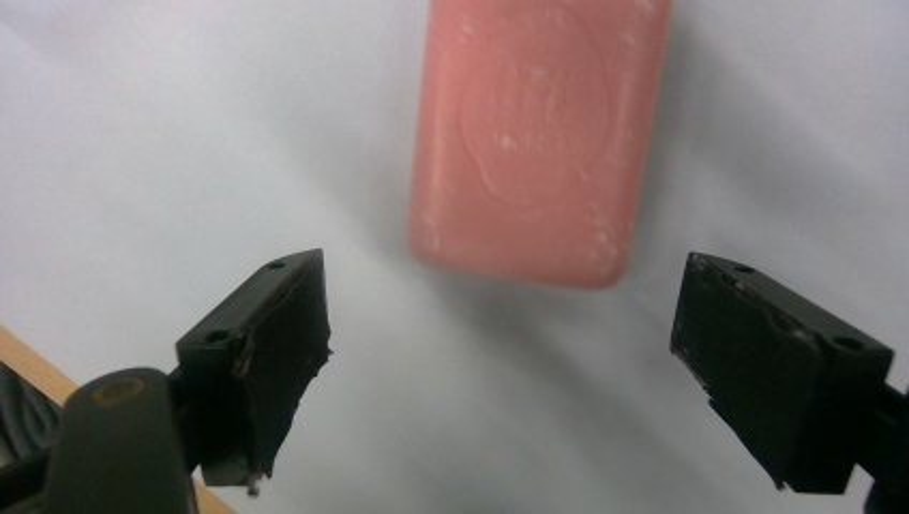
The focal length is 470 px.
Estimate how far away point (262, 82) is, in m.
0.13
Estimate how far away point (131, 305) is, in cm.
15.0
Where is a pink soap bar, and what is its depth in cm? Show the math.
Pixel: (537, 138)
Edges: (420, 124), (646, 146)
Size in pixels = √((646 - 420)² + (146 - 124)²) = 227 px
Real size ≈ 5.0 cm
Distance = focal length × real size / size in pixels = 470 × 5.0 / 227 = 10.4 cm
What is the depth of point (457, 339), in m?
0.14
